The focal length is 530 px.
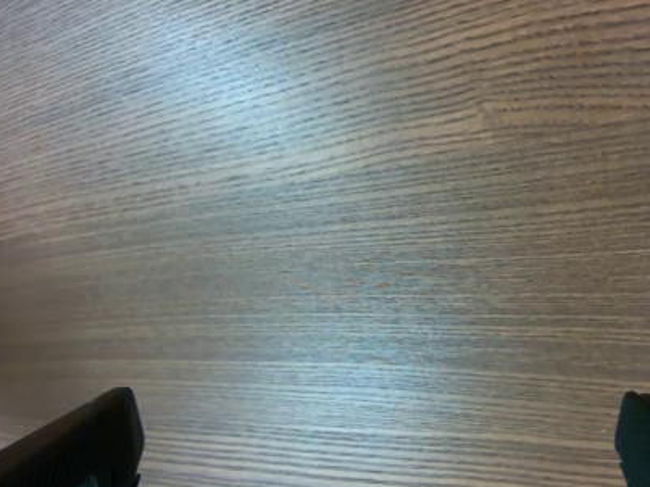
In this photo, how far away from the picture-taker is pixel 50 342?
334 millimetres

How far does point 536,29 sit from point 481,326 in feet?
0.354

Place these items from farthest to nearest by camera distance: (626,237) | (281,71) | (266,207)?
(266,207) → (281,71) → (626,237)

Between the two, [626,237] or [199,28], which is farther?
[199,28]

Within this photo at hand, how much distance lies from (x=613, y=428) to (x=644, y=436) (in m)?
0.123

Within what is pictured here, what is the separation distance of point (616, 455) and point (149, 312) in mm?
226

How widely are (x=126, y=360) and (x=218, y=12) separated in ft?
0.643

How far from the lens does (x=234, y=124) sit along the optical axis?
0.219 m

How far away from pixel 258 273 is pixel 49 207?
129 millimetres

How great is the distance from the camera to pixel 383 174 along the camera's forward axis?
0.639 ft

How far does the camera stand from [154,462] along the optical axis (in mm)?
328

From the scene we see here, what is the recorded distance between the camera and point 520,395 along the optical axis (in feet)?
0.654

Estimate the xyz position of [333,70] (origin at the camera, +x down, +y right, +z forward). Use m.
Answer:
(-0.064, 0.003, 0.190)

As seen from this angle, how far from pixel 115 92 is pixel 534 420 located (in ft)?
0.744

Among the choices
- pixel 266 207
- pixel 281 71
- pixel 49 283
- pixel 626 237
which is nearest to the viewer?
pixel 626 237

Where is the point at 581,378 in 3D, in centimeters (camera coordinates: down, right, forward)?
(5.0, 9.5, 18.5)

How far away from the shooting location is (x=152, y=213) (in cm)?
25.8

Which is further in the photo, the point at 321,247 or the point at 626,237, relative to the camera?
the point at 321,247

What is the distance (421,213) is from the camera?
0.193 meters

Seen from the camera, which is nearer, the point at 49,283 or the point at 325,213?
the point at 325,213

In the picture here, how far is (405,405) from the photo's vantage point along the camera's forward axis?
0.227 metres

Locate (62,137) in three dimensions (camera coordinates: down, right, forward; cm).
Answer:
(-5.2, -12.7, 26.9)

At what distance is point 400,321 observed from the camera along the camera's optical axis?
214 mm
